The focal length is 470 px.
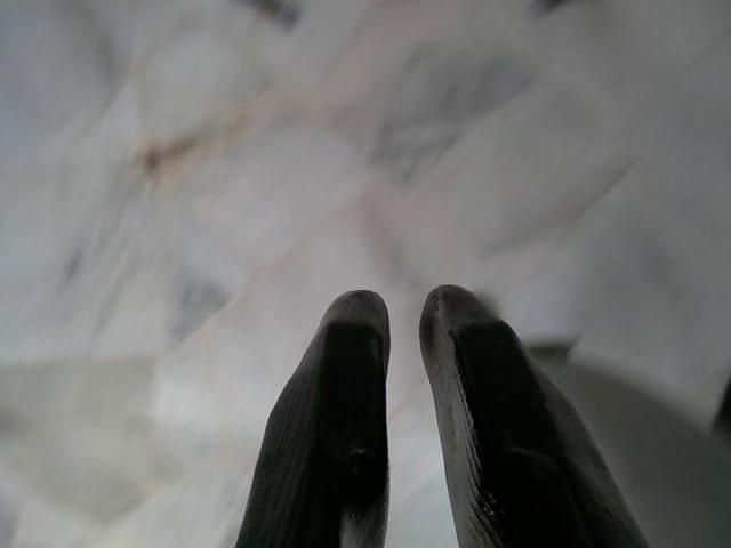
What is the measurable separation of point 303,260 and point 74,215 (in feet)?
1.404

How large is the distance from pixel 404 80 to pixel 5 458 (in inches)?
36.47

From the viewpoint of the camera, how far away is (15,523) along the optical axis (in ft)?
2.563

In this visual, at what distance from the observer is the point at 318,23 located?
0.749 m

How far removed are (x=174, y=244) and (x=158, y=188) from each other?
0.341 ft

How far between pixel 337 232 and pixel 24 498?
27.93 inches

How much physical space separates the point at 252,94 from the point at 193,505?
65.6cm

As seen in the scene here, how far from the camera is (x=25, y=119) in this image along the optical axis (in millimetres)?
819

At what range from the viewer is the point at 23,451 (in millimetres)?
785

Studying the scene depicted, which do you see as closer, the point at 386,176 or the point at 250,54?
the point at 386,176

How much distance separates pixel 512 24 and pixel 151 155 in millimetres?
630

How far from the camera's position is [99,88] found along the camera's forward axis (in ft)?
2.619

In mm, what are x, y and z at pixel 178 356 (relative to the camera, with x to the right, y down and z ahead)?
(-296, 133, 715)

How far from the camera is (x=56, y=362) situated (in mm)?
776

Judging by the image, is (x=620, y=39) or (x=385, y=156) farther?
(x=620, y=39)

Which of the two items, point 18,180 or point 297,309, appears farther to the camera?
point 18,180

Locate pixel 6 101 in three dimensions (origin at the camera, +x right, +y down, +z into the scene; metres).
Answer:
(-0.655, -0.309, 0.827)

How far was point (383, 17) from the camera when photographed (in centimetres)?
73.6

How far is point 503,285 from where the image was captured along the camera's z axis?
0.628 m

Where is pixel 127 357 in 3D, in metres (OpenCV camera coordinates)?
(-0.391, 0.140, 0.740)

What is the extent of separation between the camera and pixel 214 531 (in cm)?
68.7
